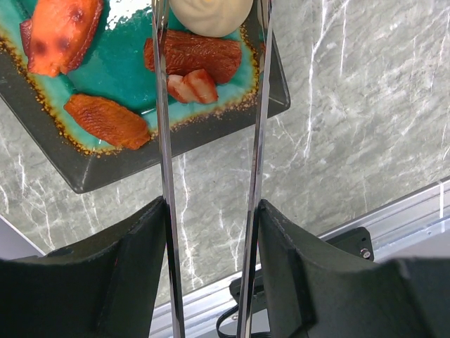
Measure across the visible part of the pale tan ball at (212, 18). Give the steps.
Actual size ~ 4.7 cm
Opposite edges: (177, 18), (245, 18)
Apparent size = 245 - 177 = 68 px
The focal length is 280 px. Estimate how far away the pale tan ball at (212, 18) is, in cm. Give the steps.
Depth = focal length * actual size / apparent size = 280 * 4.7 / 68 = 19.4 cm
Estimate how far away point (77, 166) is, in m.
0.238
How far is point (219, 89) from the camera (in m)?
0.236
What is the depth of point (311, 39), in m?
0.243
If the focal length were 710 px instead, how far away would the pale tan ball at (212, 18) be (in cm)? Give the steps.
Depth = focal length * actual size / apparent size = 710 * 4.7 / 68 = 49.1 cm
